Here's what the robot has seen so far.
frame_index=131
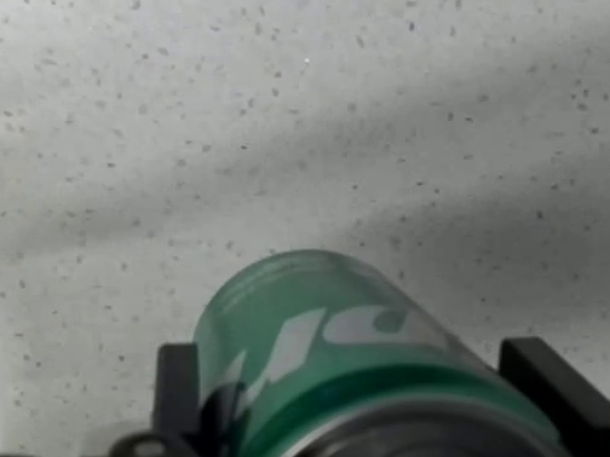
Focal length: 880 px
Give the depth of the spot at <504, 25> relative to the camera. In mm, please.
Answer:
318
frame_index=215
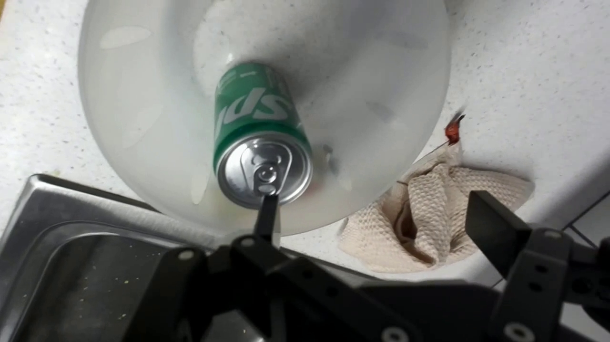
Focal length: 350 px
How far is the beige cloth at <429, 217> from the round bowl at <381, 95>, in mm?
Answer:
119
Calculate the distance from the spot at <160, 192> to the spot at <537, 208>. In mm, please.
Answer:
441
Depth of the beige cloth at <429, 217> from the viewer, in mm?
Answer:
316
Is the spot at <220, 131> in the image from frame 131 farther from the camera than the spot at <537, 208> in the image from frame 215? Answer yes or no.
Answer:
no
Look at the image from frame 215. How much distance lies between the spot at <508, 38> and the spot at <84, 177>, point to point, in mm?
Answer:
374
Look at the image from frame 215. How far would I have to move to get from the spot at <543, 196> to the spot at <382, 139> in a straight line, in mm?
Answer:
271
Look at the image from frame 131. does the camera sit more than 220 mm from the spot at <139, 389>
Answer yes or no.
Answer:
yes
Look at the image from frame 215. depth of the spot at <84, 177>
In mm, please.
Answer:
286
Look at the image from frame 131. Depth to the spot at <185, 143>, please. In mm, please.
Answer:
314
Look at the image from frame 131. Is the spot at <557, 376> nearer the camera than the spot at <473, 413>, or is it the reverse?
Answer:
spot at <473, 413>
